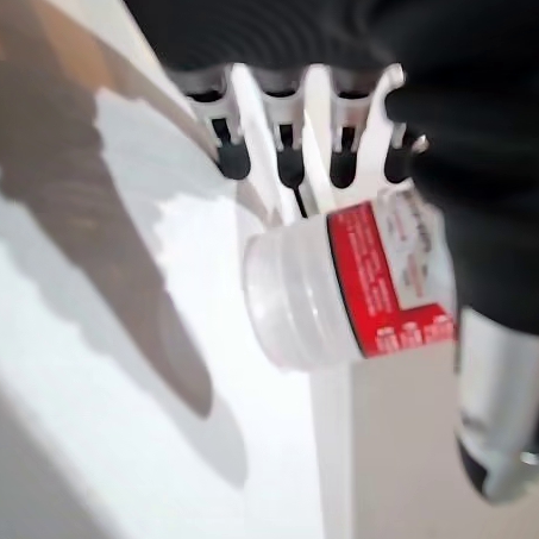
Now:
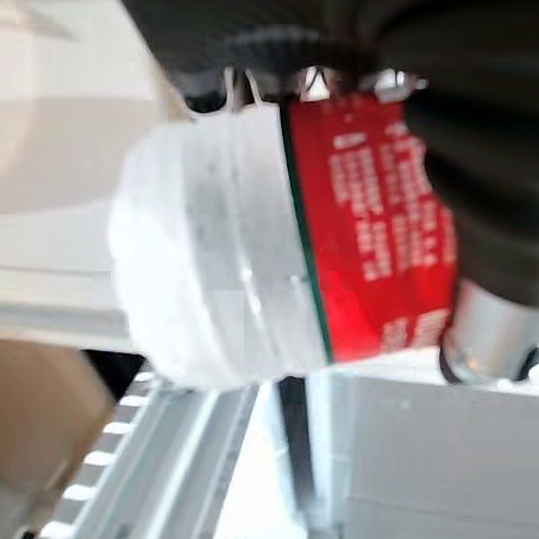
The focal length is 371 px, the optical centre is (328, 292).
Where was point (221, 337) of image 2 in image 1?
moved
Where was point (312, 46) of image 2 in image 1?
on the gripper
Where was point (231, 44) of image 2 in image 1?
on the gripper
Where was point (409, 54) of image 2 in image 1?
on the gripper
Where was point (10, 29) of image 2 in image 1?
out of view
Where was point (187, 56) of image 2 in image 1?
on the gripper
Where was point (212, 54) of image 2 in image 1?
on the gripper
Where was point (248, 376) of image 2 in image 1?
moved
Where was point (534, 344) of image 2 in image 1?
on the gripper
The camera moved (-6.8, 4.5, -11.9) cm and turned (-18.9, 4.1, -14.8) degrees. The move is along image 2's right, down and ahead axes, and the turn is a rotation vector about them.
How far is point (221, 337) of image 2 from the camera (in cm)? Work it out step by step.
Same point in image 1: it moved, so can't triangulate
Depth by eye ≈ 8.5 cm
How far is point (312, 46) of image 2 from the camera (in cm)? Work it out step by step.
Same point in image 1: it moves with the camera, so can't triangulate
Depth by eye ≈ 7.2 cm
